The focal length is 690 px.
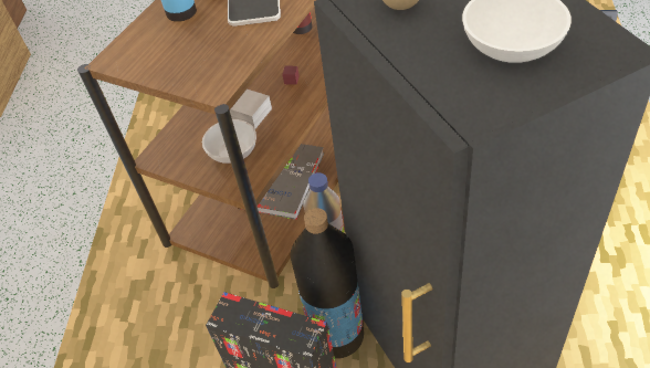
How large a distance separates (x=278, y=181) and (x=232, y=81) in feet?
1.351

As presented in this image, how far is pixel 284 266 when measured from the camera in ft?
4.032

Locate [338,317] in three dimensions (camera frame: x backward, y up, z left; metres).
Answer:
(-1.007, -0.195, -0.020)

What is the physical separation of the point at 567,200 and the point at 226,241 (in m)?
0.716

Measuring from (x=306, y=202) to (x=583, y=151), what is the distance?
56.4cm

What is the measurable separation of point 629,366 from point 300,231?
0.589 m

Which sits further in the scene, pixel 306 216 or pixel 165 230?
pixel 165 230

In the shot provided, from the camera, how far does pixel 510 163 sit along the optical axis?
59.2 cm

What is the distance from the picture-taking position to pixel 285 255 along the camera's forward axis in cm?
122.6

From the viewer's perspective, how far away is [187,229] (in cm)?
129.0

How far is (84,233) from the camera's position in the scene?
7.106 ft

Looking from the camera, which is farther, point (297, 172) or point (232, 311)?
point (297, 172)

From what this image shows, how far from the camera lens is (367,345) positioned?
1.110 metres

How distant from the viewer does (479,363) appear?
2.865 ft

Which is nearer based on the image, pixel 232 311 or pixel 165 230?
pixel 232 311

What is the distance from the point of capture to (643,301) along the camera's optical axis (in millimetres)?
1108

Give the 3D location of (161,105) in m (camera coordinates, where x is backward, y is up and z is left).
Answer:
(-1.548, 0.172, 0.358)
